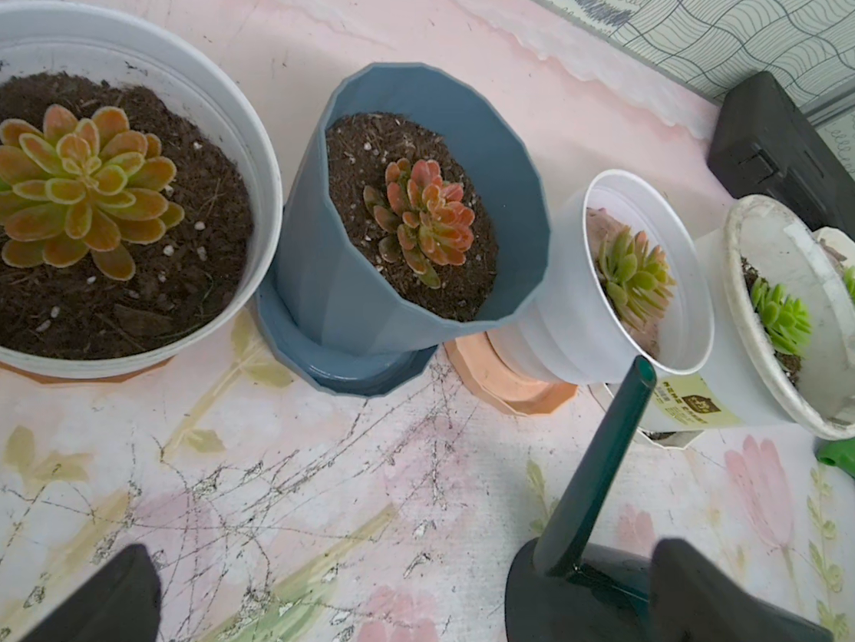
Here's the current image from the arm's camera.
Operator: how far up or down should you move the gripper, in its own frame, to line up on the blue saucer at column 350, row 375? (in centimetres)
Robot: The up/down offset of the blue saucer at column 350, row 375 from the tool axis, in the gripper frame, is 11.2 cm down.
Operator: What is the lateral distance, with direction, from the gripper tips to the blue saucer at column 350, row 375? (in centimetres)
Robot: About 3.5 cm to the left, I think.
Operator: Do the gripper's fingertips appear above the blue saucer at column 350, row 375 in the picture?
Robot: No.
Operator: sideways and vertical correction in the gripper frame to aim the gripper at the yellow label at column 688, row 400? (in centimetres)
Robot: Go 21.4 cm to the right and 16.5 cm down.
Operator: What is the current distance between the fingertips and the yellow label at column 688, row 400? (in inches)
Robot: It's 14.4 in.
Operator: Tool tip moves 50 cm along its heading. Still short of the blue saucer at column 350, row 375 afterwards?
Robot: no
